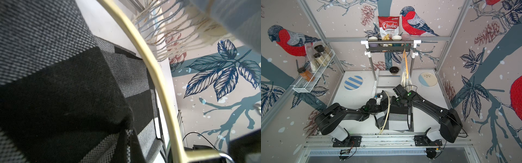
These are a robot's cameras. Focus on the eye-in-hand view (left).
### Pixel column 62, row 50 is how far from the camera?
2.2 inches

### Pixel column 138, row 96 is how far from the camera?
8.1 inches

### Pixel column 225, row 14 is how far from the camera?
4.6 inches

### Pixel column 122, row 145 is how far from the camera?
2.8 inches

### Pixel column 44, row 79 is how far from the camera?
2.1 inches

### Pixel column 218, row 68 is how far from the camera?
19.5 inches

